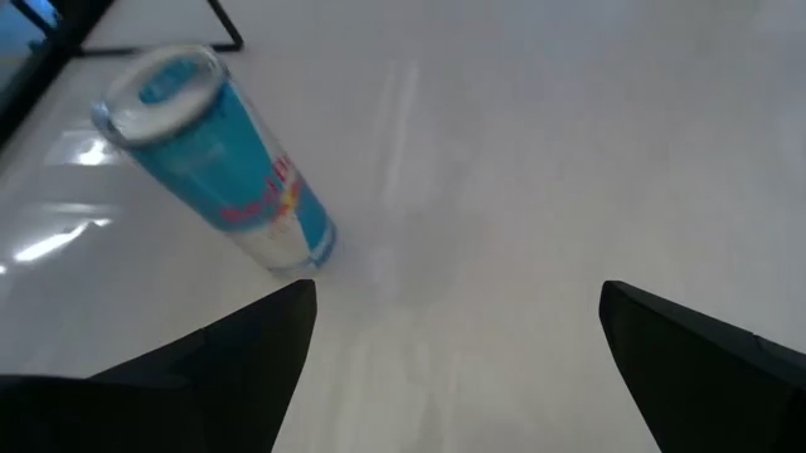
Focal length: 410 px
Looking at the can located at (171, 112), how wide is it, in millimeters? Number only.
49
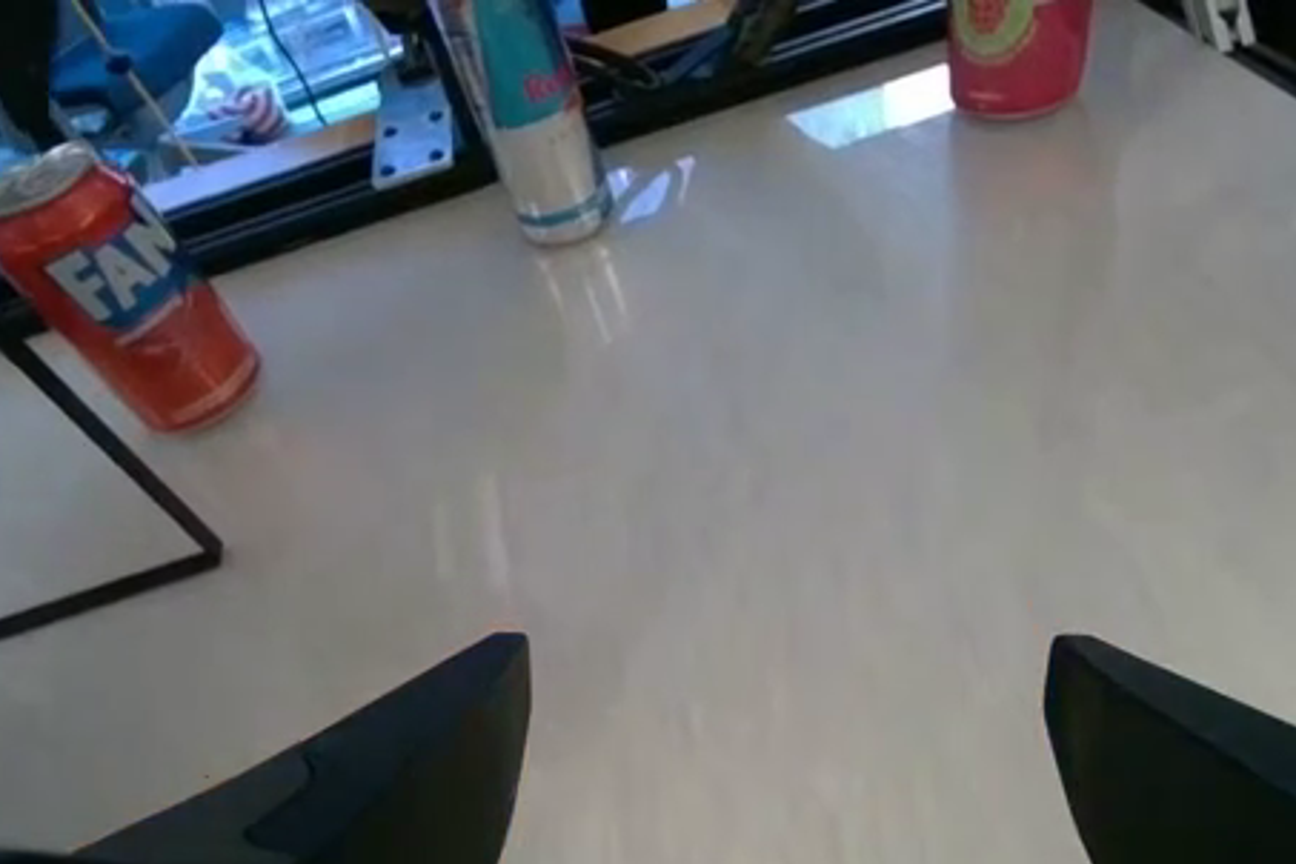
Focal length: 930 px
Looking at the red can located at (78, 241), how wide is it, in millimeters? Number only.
61
